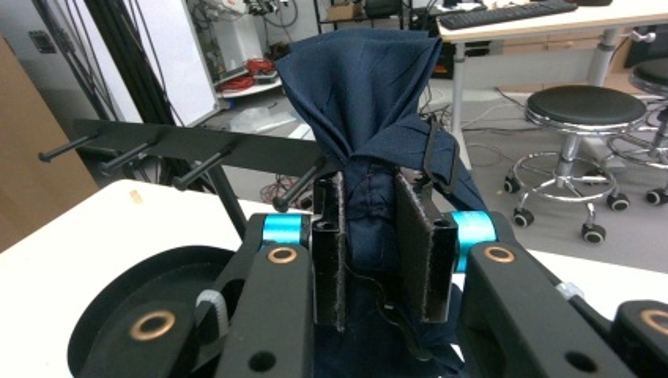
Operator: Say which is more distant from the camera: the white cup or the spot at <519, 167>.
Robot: no white cup visible
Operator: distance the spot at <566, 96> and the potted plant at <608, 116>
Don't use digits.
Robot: can't see any potted plant
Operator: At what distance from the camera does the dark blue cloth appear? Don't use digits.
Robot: twelve centimetres
